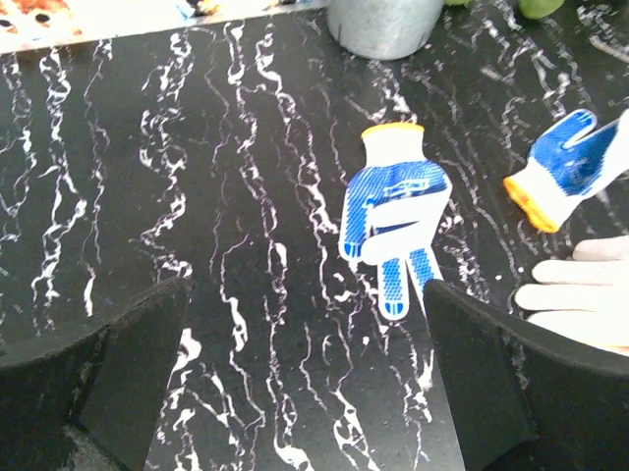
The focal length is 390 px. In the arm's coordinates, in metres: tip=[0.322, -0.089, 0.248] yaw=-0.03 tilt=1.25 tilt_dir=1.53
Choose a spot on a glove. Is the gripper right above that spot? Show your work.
Glove: at (573, 164)
Going straight down, the gripper lands at: (296, 350)
Offset right in the picture: about 0.314 m
Offset up in the picture: about 0.207 m
Picture right, in the arm's axes = (cos(yaw), sin(yaw)) = (cos(-0.03), sin(-0.03)) = (1.000, -0.030)
Picture up, in the arm's axes = (-sin(yaw), cos(yaw)) = (0.030, 1.000)
Move = offset right * picture right + offset up * picture up = 0.314 * (1.000, -0.030) + 0.207 * (0.030, 1.000) = (0.320, 0.198) m
Target = tip + move = (0.322, -0.089) + (0.320, 0.198) = (0.642, 0.109) m
Length of the move = sqrt(0.320^2 + 0.198^2) = 0.376 m
Lined up (within 0.02 m)? 0.376 >= 0.02, so no
